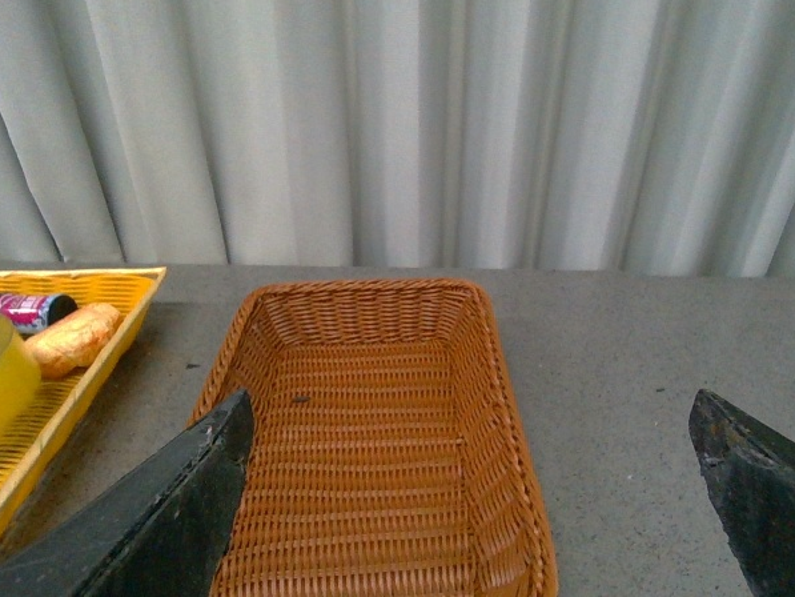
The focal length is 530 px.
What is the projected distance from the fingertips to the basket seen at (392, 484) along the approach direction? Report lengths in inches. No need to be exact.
8 inches
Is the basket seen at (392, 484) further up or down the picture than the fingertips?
down
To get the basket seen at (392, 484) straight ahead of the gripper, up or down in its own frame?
down
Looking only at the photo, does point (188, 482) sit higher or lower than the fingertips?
lower
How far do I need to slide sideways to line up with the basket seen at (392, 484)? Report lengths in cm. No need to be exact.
3 centimetres left
